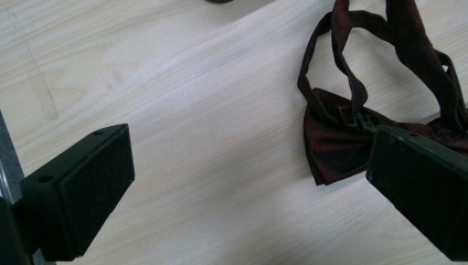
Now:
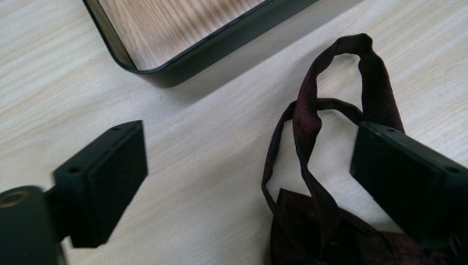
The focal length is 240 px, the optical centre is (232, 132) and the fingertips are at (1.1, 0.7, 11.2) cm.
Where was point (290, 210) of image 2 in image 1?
[324, 102]
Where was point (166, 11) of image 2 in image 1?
out of view
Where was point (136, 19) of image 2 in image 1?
out of view
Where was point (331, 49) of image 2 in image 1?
out of view
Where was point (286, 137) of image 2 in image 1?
[319, 49]
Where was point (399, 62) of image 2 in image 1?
out of view
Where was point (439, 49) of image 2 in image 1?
out of view
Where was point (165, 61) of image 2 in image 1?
out of view
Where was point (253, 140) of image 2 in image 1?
[288, 51]
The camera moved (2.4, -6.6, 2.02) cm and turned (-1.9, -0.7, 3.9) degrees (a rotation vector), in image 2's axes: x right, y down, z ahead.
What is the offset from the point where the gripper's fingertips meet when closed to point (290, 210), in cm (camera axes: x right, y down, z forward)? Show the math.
Match in image 1: (324, 102)
Lens distortion: small
With the camera's turn undone = (324, 102) rotated by (1.9, 0.7, -3.9) degrees = (325, 87)
Disparity in y = 87 − 210 = -123 px
Pixels from centre = 87 − 132 = -45 px
Depth = (focal length × move down − pixels from centre × move ahead) / disparity = (240 × (-6.6) − (-45) × 2.02) / (-123) = (-1584 − (-90.9)) / (-123) = -1493.1 / (-123) = 12.1 cm
Right of the camera = (x − centre x) × depth / focal length = (290 − 232) × 12.1 / 240 = 2.9 cm
Down from the camera = (y − centre y) × depth / focal length = (210 − 132) × 12.1 / 240 = 3.9 cm
From the fingertips = (right, down, depth) − fingertips = (2.9, 3.9, 12.1) − (1.1, 0.7, 11.2) = (1.8, 3.2, 0.9) cm
Would the fingertips close on that exact spot? no
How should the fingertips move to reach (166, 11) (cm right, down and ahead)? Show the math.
Match in image 1: out of view, so can't triangulate
Estimated depth ≈ 13.2 cm
Right of the camera = (x − centre x) × depth / focal length = (166 − 232) × 13.2 / 240 = -3.6 cm
Down from the camera = (y − centre y) × depth / focal length = (11 − 132) × 13.2 / 240 = -6.7 cm
From the fingertips = (right, down, depth) − fingertips = (-3.6, -6.7, 13.2) − (1.1, 0.7, 11.2) = (-4.7, -7.4, 2.0) cm
Would the fingertips close on that exact spot? no
